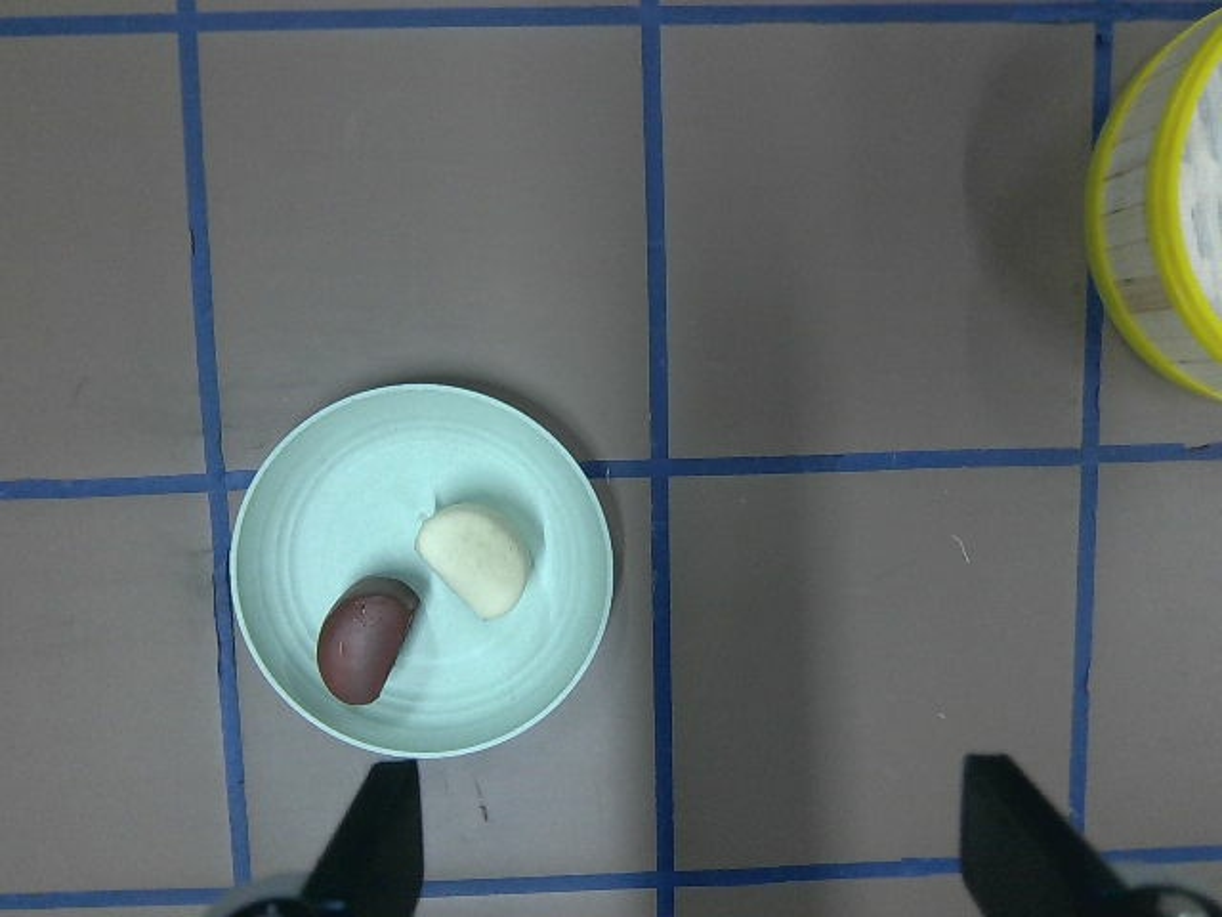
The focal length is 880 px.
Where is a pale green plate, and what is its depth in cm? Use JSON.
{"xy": [344, 518], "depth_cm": 48.3}
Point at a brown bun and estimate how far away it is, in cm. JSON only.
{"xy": [365, 644], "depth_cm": 44.9}
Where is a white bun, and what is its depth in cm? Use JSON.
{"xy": [474, 558], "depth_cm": 44.7}
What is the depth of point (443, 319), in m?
0.477
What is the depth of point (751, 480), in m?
0.491
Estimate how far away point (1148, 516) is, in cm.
49.9
